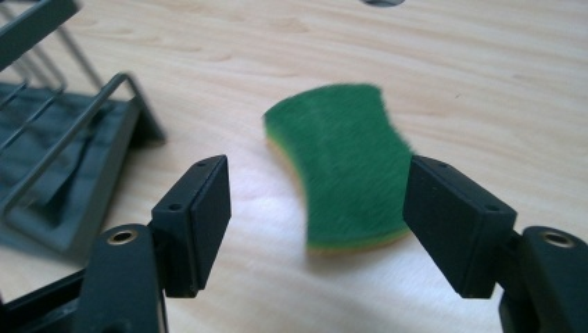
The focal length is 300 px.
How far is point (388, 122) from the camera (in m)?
0.173
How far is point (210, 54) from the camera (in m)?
0.266
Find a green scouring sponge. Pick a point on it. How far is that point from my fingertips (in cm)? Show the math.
Where the fingertips would meet: pixel (317, 183), depth ~ 11.2 cm
Green scouring sponge: pixel (329, 128), depth ~ 17.2 cm
Forward = object depth - fingertip depth = 17.2 - 11.2 = 6.0 cm
Right of the fingertips ~ 1.2 cm
Down from the fingertips ~ -2.8 cm
Total distance = sqrt(forward**2 + right**2 + down**2) = sqrt(6.0**2 + 1.2**2 + (-2.8)**2) = 6.7 cm
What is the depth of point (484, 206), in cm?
7.1
